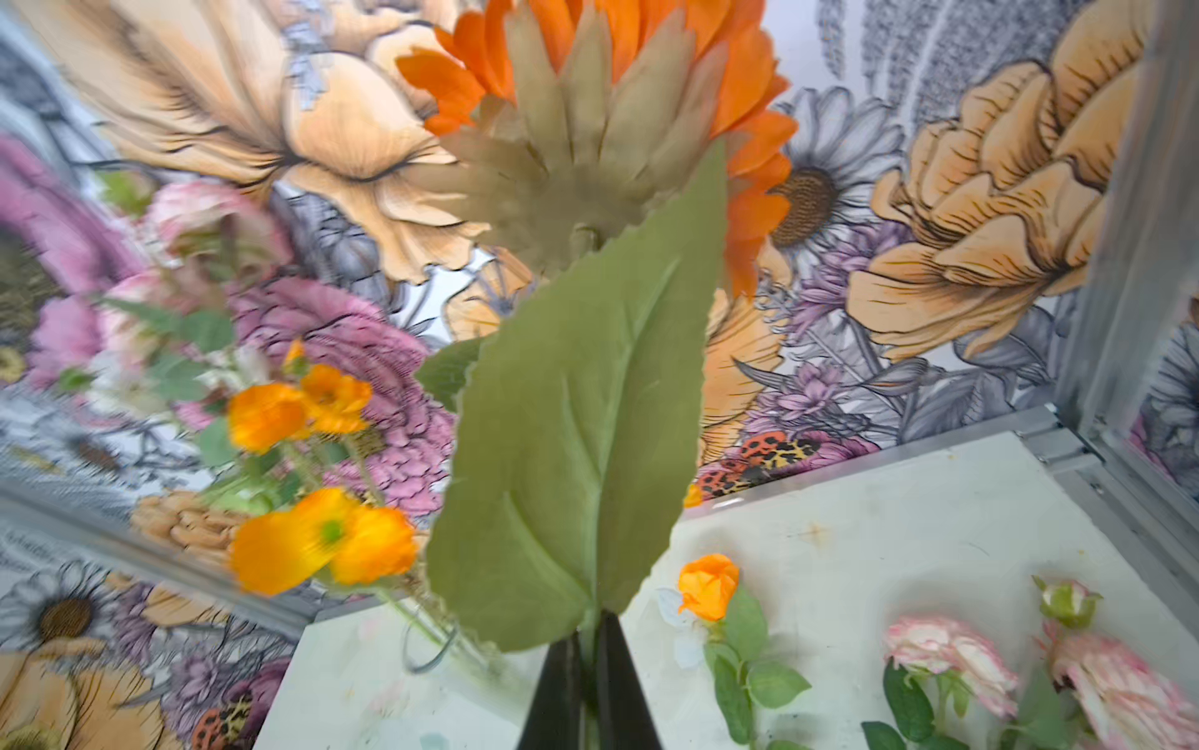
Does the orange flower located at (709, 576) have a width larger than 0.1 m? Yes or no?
no
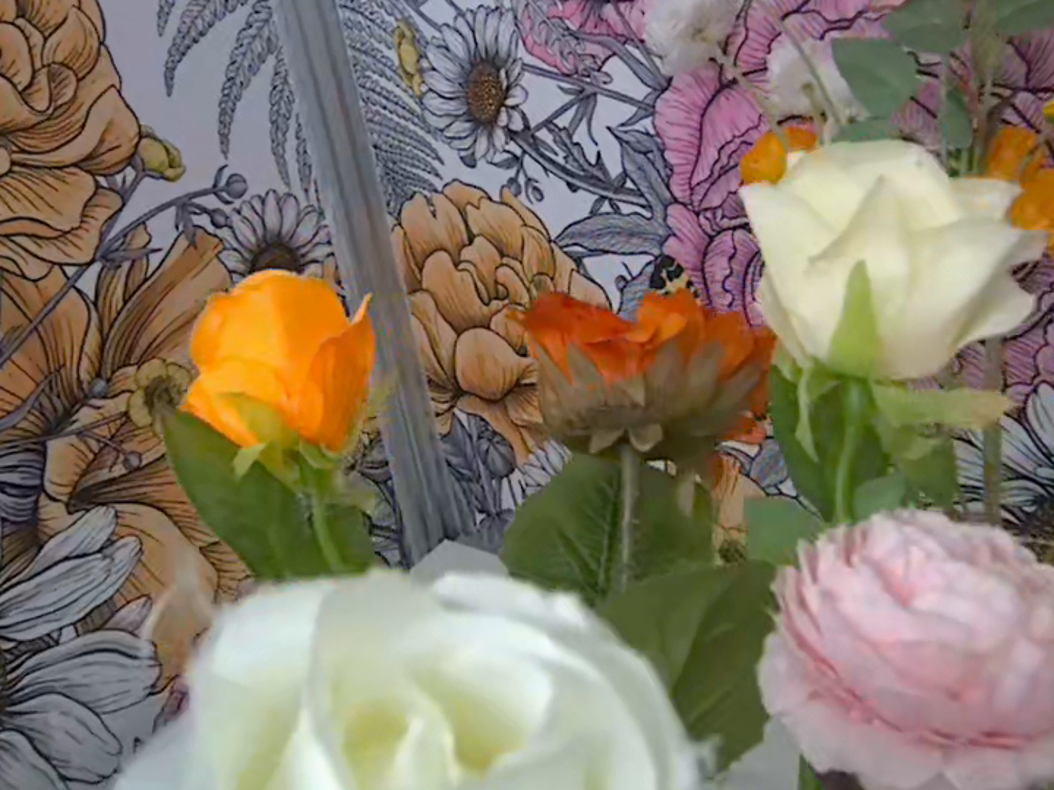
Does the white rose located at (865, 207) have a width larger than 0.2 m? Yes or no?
no
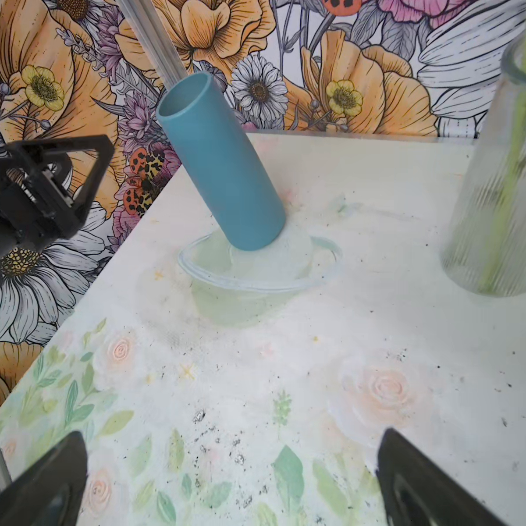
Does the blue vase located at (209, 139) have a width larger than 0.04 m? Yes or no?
yes
